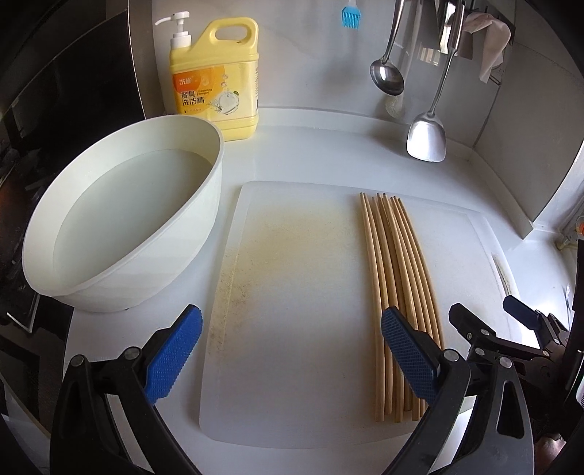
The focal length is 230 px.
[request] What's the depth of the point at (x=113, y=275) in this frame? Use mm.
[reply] Approx. 115 mm
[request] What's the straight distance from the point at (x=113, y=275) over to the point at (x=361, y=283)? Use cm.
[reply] Approx. 20.2 cm
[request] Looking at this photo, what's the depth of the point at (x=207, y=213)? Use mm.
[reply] Approx. 187 mm
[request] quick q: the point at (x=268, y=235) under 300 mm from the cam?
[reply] Yes
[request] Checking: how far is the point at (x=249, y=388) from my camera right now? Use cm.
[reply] Approx. 13.9 cm
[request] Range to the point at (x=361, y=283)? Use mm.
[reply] Approx. 196 mm
